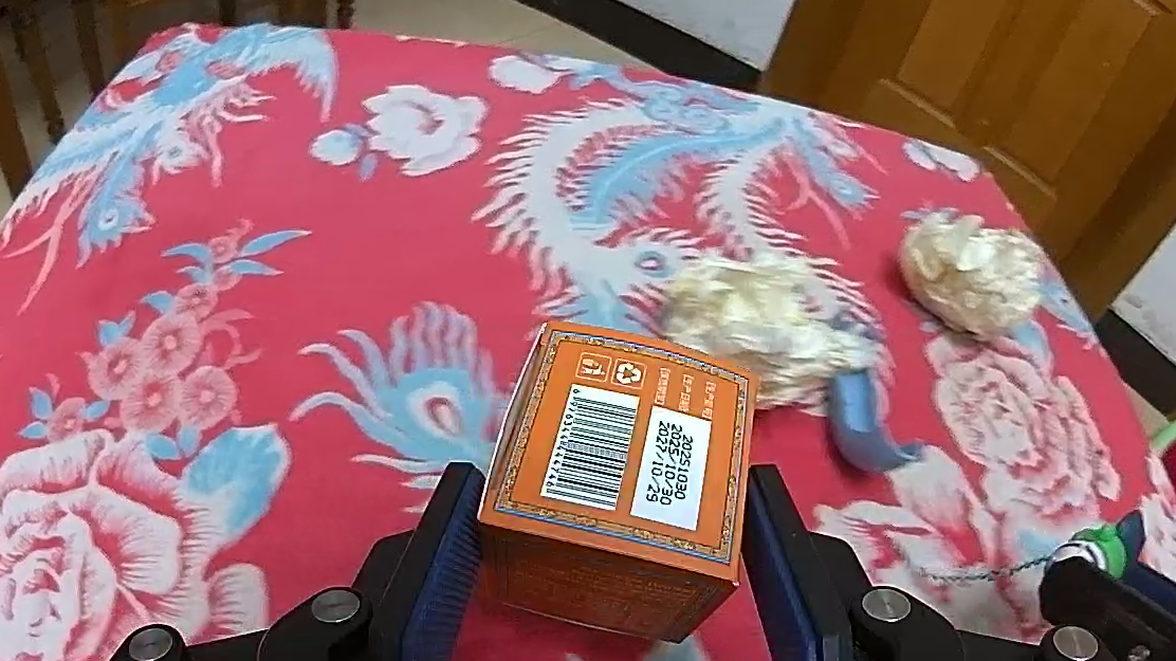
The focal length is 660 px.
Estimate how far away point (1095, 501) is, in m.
0.229
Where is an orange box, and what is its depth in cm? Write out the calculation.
Pixel: (611, 511)
Edge pixels: (494, 455), (742, 508)
Size in pixels = √((742 − 494)² + (508 − 455)²) = 254 px
Real size ≈ 4.3 cm
Distance = focal length × real size ÷ size in pixels = 660 × 4.3 ÷ 254 = 11.2 cm
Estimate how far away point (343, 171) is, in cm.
25.5
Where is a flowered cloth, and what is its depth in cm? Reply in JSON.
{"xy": [271, 291], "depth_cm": 20.5}
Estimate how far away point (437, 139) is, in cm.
28.3
